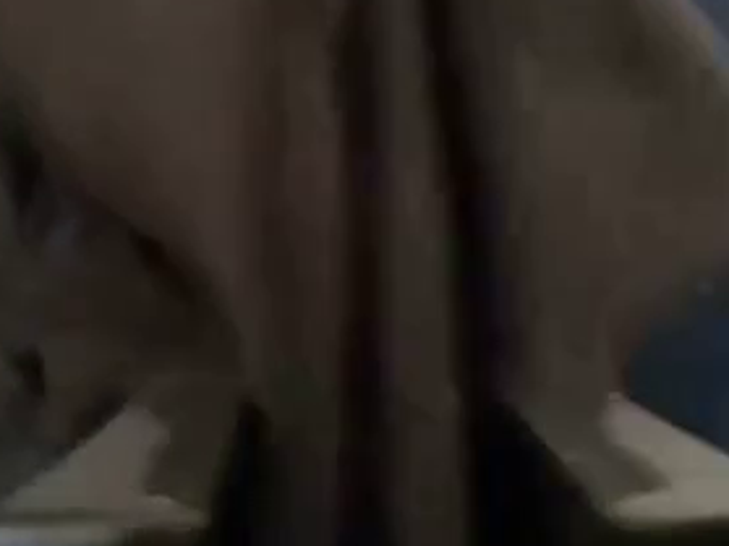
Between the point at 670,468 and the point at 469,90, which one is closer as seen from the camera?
the point at 670,468

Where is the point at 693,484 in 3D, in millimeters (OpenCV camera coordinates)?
(23, 15, 66)

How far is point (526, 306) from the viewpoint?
0.283 ft

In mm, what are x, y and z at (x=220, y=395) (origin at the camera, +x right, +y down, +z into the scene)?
(-13, 11, 76)

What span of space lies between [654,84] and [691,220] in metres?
0.015

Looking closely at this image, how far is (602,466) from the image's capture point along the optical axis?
0.068 meters

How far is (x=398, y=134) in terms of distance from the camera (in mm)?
84

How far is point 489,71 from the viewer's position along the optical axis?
0.292 feet

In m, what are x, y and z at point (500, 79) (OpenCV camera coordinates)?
(0.014, -0.020, 0.089)

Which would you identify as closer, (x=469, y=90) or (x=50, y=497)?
(x=50, y=497)

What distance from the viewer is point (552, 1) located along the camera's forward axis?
0.089 meters

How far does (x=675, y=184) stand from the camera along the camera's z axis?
92 mm

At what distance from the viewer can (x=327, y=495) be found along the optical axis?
82 mm

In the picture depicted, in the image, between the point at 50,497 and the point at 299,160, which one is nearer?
the point at 50,497

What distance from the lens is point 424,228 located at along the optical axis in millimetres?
84

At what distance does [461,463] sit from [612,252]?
0.026m

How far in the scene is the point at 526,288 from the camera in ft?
0.285

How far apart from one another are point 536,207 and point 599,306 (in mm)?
11
